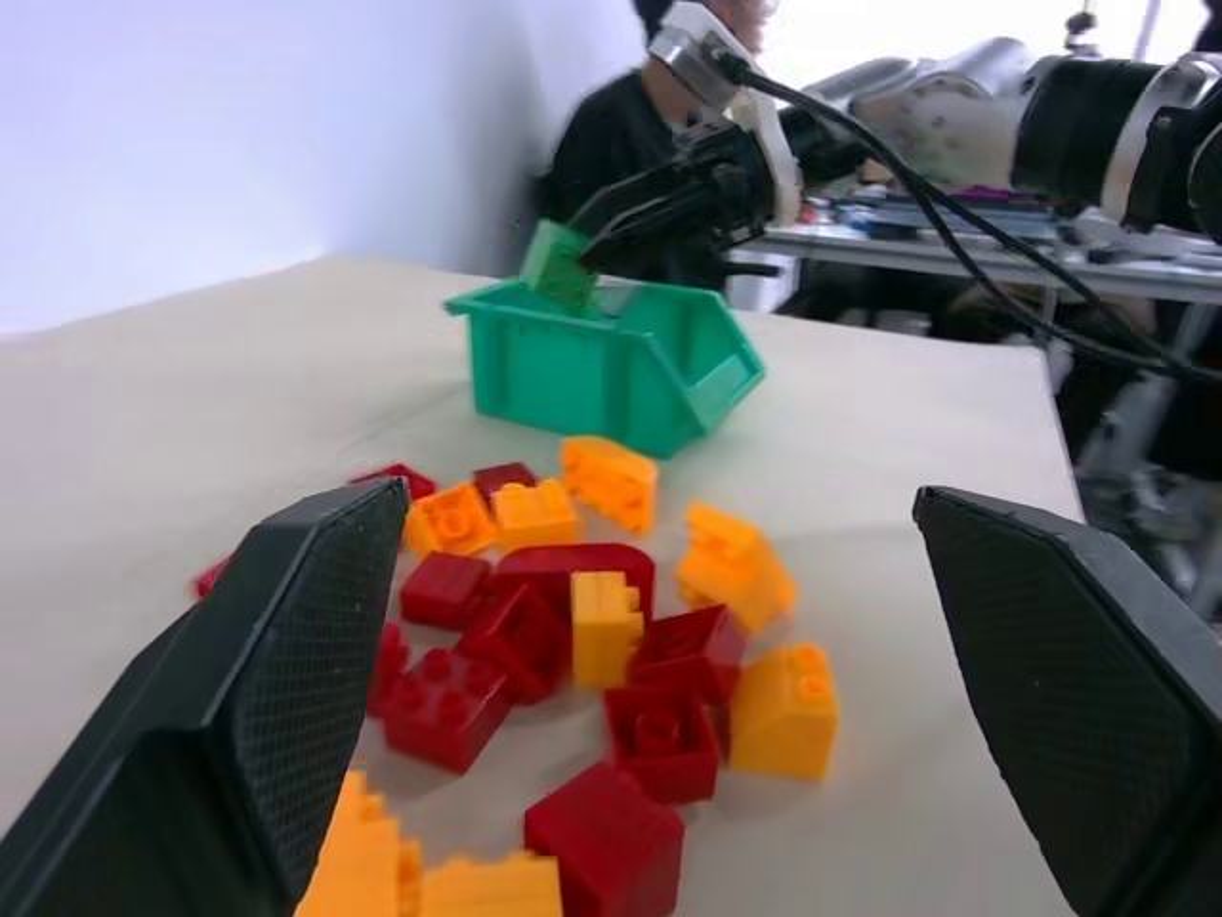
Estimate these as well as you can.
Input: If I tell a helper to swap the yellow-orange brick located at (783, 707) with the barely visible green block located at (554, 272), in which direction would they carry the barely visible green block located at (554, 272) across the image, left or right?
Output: Right.
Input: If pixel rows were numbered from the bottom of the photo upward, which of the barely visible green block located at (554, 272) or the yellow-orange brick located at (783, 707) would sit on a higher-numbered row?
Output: The barely visible green block.
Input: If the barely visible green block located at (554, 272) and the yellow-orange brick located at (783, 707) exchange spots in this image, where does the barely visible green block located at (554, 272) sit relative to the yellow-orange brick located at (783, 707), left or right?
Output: Right.
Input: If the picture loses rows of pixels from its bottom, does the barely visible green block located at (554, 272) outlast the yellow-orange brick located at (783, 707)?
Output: Yes.
